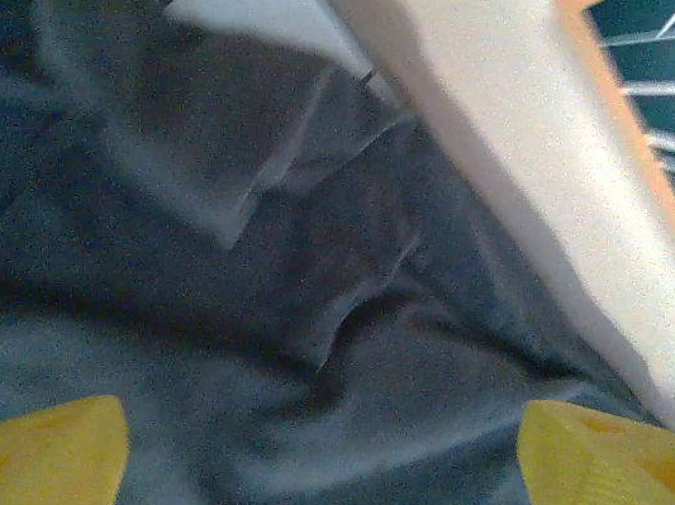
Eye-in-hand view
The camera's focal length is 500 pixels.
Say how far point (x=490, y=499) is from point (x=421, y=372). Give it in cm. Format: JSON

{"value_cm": 11.4}

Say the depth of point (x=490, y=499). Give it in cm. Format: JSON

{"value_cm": 34.1}

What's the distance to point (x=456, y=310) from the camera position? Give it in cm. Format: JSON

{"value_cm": 32.6}

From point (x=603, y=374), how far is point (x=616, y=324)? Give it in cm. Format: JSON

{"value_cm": 4.8}

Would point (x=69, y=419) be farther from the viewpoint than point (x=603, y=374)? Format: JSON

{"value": false}

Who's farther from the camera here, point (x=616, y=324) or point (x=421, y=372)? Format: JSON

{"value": "point (x=616, y=324)"}

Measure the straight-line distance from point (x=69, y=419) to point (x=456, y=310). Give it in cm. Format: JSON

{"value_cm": 27.5}

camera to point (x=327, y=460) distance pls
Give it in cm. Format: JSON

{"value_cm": 26.9}

